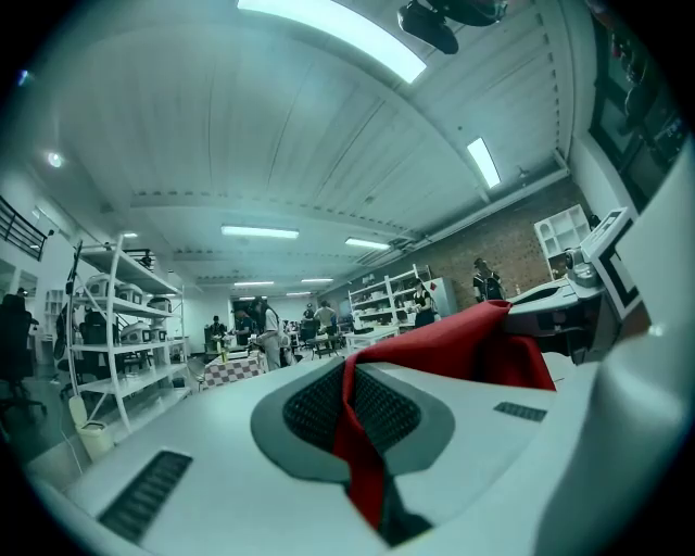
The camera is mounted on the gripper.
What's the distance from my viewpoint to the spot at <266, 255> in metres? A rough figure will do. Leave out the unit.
3.9
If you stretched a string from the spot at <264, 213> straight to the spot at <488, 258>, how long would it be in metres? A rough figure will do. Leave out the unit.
4.4
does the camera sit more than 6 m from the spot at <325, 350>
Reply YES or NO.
NO.
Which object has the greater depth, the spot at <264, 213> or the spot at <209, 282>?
spot at <209, 282>
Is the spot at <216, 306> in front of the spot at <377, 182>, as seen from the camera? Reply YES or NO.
NO.
